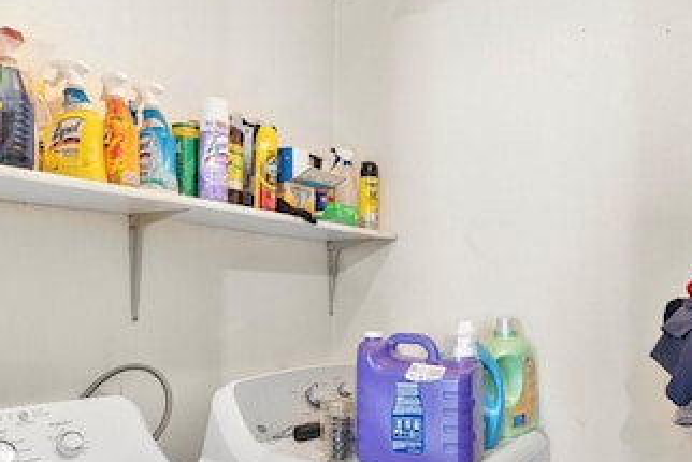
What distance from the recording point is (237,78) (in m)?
1.91

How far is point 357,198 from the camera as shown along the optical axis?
2051mm

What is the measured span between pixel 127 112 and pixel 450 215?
1.03 meters

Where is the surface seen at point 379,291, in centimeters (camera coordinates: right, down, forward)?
(13, 23, 202)

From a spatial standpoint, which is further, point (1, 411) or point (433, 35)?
point (433, 35)

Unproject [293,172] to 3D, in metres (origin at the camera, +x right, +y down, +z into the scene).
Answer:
(-0.15, -0.16, 1.74)

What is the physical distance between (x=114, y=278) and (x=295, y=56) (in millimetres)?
1061

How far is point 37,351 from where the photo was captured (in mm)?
1355

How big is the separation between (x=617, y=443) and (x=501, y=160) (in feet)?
3.04

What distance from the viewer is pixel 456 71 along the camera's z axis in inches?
75.9

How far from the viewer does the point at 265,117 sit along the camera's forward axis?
198cm

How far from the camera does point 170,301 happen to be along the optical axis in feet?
5.39

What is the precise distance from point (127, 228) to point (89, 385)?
44 centimetres

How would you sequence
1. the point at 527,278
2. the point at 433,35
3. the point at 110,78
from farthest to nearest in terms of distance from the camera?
1. the point at 433,35
2. the point at 527,278
3. the point at 110,78

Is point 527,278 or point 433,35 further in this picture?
point 433,35

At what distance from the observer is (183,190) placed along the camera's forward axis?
4.84 feet

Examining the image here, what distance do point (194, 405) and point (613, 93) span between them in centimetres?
153

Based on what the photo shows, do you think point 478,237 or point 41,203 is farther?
point 478,237

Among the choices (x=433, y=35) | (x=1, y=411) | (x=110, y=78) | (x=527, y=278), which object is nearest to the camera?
(x=1, y=411)

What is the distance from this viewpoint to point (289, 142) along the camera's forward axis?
2.05 metres

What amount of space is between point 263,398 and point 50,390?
0.52m

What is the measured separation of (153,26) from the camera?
1.71 meters

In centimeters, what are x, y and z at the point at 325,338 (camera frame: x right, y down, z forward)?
(-7, 43, 212)
